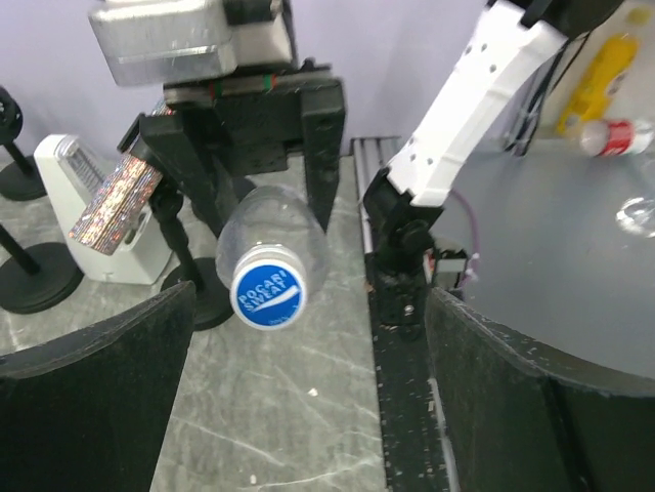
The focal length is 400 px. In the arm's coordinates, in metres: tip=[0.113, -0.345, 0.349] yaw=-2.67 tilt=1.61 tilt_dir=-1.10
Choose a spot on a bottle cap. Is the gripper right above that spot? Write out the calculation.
Bottle cap: at (269, 284)
Where the gripper would land: (328, 486)
Offset right in the image: about -0.017 m
Offset up in the image: about 0.006 m
Image right, in the arm's axes = (cos(yaw), sin(yaw)) = (cos(-2.67), sin(-2.67)) = (-0.891, -0.454)
Image up, in the arm's axes = (-sin(yaw), cos(yaw)) = (0.454, -0.891)
Move = offset right * image right + offset up * image up = -0.017 * (-0.891, -0.454) + 0.006 * (0.454, -0.891) = (0.018, 0.002) m
Goal = tip + move = (0.113, -0.345) + (0.018, 0.002) = (0.131, -0.343) m
Length of the move = sqrt(0.018^2 + 0.002^2) = 0.018 m
Lined up (within 0.02 m)? 0.018 < 0.02, so yes
